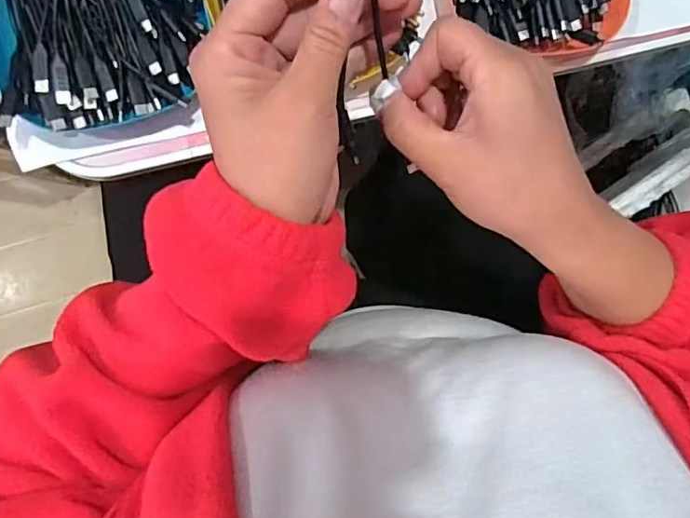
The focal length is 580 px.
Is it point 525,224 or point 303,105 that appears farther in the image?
point 525,224

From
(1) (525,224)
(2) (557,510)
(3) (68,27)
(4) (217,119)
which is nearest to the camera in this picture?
(2) (557,510)

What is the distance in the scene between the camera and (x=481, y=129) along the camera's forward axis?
256mm

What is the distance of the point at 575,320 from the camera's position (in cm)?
33.0

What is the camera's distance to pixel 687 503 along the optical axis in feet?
0.68

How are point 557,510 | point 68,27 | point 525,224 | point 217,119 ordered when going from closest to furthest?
point 557,510 < point 217,119 < point 525,224 < point 68,27

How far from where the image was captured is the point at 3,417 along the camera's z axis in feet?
0.93

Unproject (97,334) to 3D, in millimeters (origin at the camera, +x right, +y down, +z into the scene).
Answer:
(-114, 34, 274)

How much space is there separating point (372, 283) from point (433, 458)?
55.8 centimetres

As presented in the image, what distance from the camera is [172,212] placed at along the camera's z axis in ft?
0.81

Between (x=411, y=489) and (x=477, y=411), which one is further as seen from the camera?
(x=477, y=411)

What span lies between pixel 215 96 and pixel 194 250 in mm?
64

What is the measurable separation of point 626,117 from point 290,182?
682 mm

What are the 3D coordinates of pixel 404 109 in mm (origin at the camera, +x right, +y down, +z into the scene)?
(29, -72, 271)

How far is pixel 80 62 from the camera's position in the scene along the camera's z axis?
1.181 ft

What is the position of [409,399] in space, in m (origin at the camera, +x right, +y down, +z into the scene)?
(0.030, 0.064, 0.271)

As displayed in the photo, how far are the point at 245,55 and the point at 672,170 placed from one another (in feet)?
1.73

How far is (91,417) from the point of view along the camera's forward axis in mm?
269

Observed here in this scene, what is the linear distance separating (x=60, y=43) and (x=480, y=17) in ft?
0.91

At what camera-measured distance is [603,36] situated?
40.4 cm

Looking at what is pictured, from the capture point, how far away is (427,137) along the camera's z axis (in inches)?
10.50

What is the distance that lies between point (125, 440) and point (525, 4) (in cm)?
36.2

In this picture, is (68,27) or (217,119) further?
(68,27)
